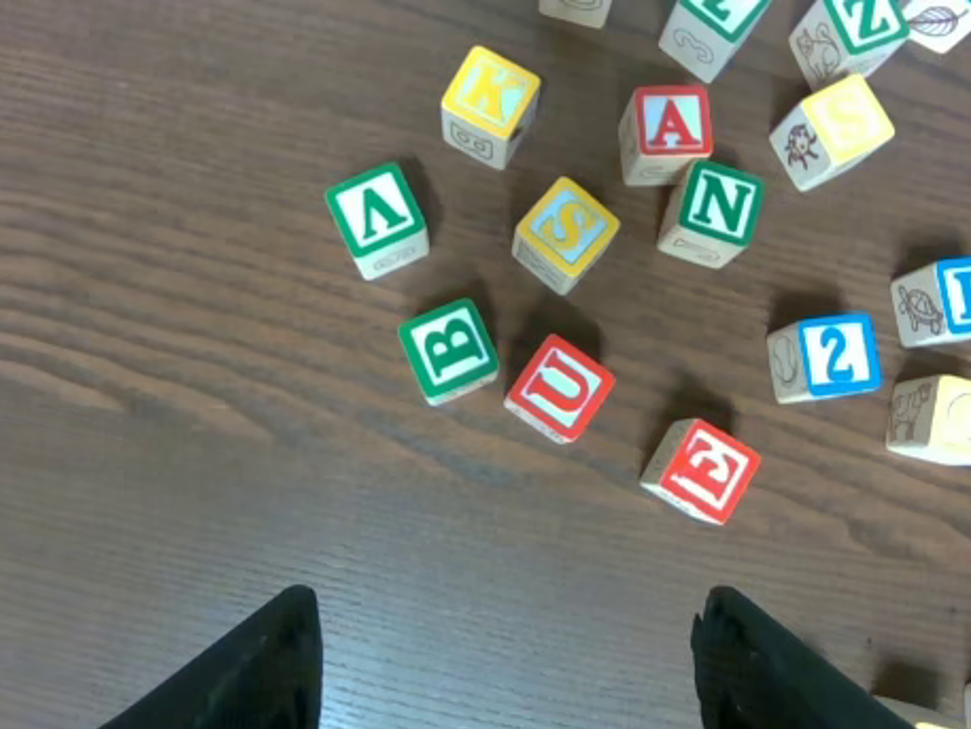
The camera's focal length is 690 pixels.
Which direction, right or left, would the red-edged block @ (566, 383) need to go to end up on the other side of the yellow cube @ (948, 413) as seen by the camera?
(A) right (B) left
A
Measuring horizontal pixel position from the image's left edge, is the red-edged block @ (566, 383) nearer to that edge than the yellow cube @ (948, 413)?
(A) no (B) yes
B
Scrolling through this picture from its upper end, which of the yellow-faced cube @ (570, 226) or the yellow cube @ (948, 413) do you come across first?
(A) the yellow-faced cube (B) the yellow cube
A
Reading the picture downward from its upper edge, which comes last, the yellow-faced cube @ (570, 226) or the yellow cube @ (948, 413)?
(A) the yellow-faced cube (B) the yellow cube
B
